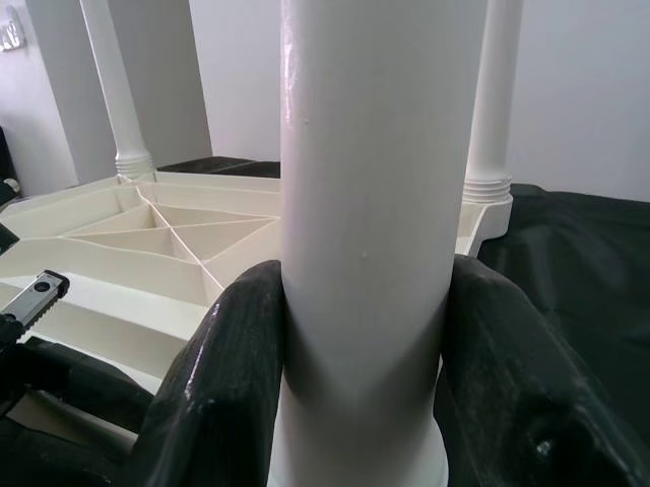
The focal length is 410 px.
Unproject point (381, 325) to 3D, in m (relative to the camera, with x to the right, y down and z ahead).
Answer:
(0.010, 0.016, 0.073)

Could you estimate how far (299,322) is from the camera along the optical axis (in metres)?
0.08

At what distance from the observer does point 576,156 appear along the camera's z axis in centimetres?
49.0

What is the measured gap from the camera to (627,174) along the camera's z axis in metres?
0.47

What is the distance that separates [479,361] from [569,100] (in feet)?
1.71

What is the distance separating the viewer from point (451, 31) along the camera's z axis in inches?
2.56

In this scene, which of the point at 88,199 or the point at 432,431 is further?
the point at 88,199

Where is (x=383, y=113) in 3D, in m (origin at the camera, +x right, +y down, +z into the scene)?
(0.010, -0.020, 0.066)

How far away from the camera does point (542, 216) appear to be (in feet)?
1.47

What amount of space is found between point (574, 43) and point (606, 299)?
331mm

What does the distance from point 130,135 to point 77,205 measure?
0.477 feet

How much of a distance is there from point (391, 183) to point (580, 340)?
8.88 inches

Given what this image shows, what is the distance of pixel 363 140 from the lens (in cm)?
6.7

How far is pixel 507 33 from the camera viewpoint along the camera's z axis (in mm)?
330

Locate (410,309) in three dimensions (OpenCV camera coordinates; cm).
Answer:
(1.6, 1.3, 7.4)

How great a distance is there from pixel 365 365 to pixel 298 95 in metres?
0.05

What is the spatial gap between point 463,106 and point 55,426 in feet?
0.76

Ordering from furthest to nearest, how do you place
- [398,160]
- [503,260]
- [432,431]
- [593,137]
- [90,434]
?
[593,137] > [503,260] > [90,434] > [432,431] > [398,160]

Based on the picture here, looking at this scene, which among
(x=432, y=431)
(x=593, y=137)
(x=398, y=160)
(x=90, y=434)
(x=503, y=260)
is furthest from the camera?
(x=593, y=137)

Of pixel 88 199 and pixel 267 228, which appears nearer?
pixel 267 228

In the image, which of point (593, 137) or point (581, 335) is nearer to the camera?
point (581, 335)

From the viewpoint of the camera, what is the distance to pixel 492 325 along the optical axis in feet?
0.21

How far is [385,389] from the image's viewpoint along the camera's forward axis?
0.08m
